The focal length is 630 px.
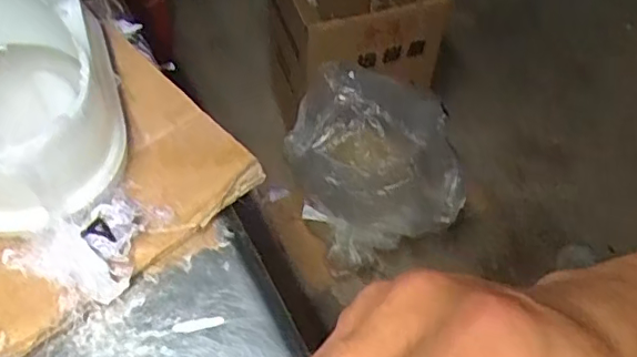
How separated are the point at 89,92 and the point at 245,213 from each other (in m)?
0.796

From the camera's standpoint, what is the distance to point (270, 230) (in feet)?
3.602

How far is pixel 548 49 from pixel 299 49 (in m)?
0.470

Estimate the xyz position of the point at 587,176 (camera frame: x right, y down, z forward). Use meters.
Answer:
(0.585, -0.004, 1.370)

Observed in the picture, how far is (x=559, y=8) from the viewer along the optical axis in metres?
1.010

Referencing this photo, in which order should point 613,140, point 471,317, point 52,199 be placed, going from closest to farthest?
point 471,317 → point 52,199 → point 613,140

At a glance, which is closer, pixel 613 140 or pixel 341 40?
pixel 341 40

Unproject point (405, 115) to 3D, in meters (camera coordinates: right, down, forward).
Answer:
(0.146, -0.105, 1.057)

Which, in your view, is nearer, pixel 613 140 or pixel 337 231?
pixel 337 231

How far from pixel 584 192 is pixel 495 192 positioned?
0.811 ft

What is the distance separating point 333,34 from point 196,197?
2.337 feet

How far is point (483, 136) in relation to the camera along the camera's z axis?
1338mm

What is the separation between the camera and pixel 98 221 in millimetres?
297

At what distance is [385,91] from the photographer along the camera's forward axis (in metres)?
1.020

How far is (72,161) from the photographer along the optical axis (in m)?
0.291

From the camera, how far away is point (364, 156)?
0.881m

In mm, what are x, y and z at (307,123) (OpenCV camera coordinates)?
(-15, -77, 879)

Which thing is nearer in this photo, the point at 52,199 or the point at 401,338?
the point at 401,338

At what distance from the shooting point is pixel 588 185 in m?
1.363

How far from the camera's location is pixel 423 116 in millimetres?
1067

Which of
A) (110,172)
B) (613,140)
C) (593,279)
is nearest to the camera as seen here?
(593,279)

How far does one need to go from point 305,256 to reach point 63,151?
83.1cm
